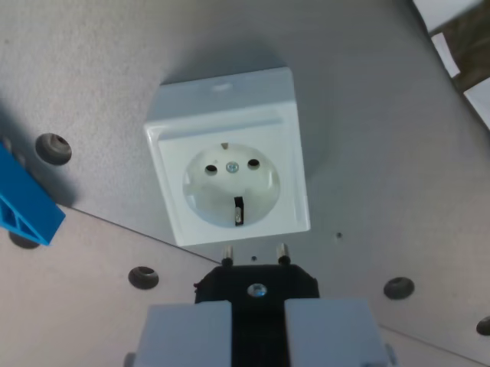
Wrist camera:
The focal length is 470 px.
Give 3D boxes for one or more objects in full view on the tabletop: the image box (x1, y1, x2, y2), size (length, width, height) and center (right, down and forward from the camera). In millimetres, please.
1. white power socket: [145, 68, 310, 246], [59, 59, 50], [-5, -13, 211] mm

